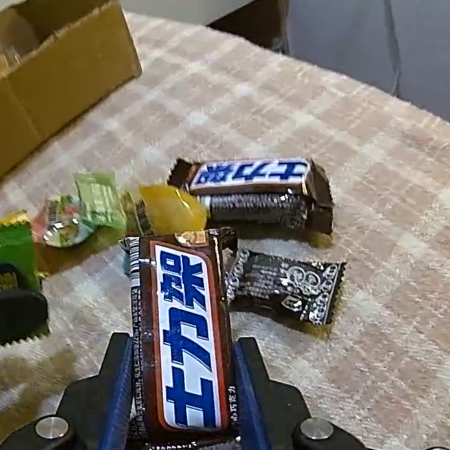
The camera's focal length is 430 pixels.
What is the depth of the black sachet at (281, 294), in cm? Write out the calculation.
Physical size ≈ 2.3 cm
Edge pixels: (279, 315), (287, 258)
Apparent size = √((287 − 279)² + (315 − 258)²) = 58 px
Distance from the camera = focal length × physical size ÷ apparent size = 430 × 2.3 ÷ 58 = 17.1 cm
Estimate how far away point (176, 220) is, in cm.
17.7
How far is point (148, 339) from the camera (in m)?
0.111
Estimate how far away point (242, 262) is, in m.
0.179
